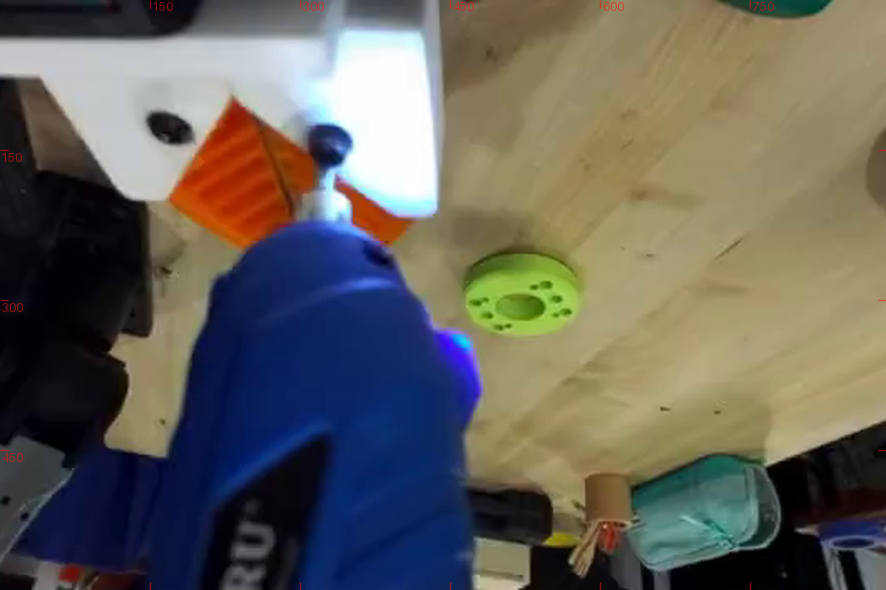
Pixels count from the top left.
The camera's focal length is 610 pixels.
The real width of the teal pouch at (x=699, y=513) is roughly 116 mm.
